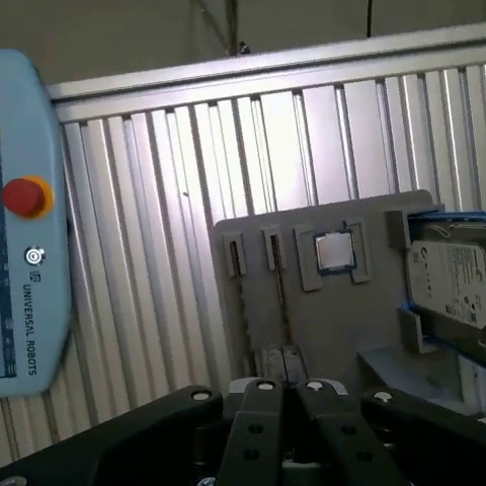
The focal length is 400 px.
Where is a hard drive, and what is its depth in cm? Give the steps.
Location: (479, 303)
Opposite edges: (476, 219), (483, 364)
Size in the image = sqrt((483 - 476)^2 + (364 - 219)^2) = 145 px
Actual size: about 10.0 cm
Depth = focal length * actual size / size in the image = 400 * 10.0 / 145 = 27.6 cm
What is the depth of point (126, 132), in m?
0.37
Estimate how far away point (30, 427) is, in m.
0.38
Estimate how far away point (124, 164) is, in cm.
36.5
